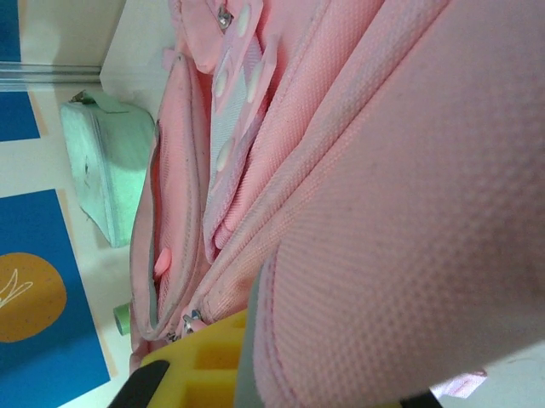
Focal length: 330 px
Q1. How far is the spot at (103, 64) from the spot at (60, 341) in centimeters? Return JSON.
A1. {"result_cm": 59.0}

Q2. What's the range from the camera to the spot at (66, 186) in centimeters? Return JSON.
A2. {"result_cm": 70.0}

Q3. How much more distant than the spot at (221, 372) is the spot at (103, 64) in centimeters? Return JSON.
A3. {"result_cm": 67.6}

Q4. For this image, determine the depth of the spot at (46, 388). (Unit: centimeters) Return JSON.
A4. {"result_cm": 62.4}

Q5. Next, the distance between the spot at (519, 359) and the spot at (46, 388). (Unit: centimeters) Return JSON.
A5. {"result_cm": 76.0}

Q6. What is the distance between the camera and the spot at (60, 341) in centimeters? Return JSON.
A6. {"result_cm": 64.9}

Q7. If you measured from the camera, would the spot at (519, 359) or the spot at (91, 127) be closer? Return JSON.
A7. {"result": "spot at (519, 359)"}

